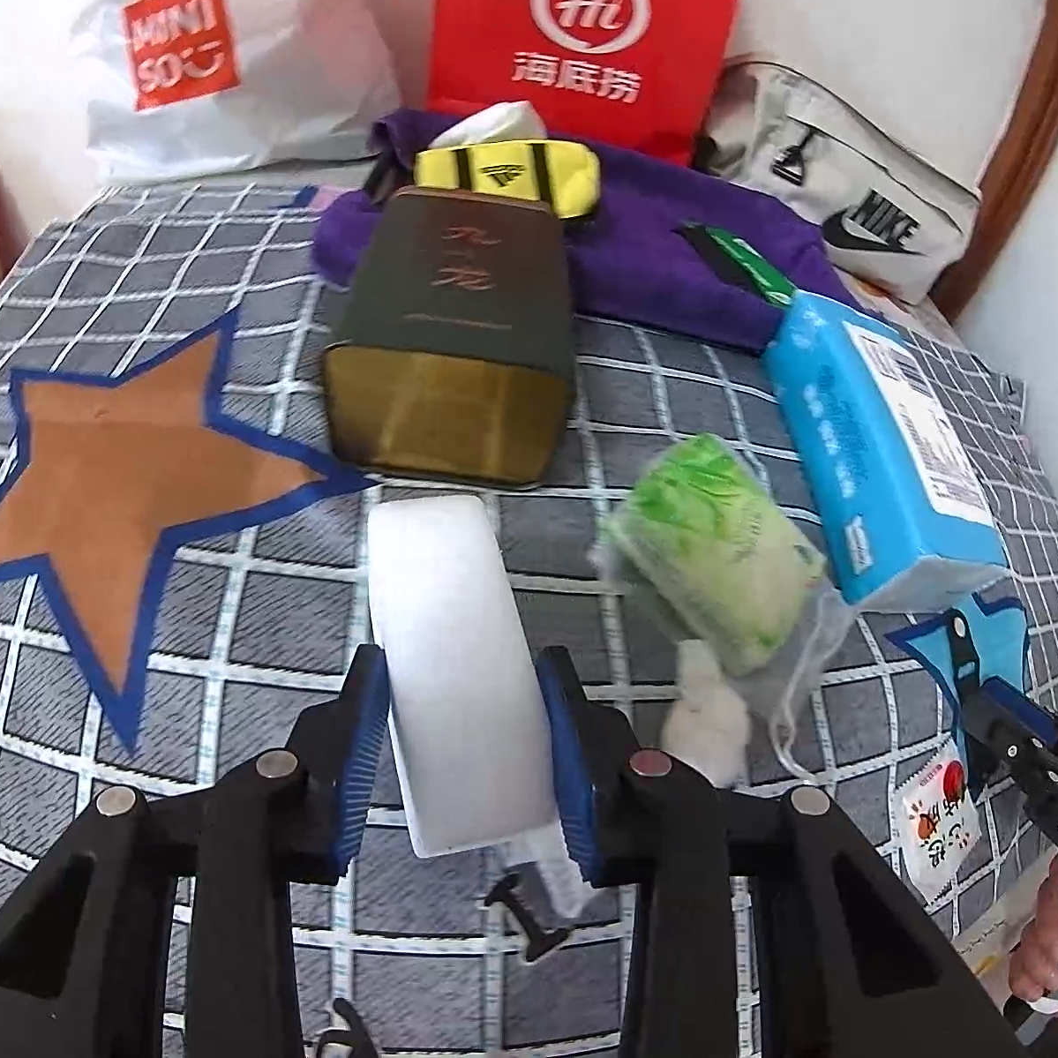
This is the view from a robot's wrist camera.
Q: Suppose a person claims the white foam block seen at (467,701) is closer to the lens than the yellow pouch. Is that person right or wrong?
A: Right
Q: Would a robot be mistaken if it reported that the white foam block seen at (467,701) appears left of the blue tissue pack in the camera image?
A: No
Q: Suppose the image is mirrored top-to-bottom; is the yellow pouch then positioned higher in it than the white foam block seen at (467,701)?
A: No
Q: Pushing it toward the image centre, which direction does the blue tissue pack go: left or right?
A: Left
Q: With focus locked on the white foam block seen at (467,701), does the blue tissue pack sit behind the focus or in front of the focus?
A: Behind the focus
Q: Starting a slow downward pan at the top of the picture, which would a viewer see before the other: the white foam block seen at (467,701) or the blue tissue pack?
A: The blue tissue pack
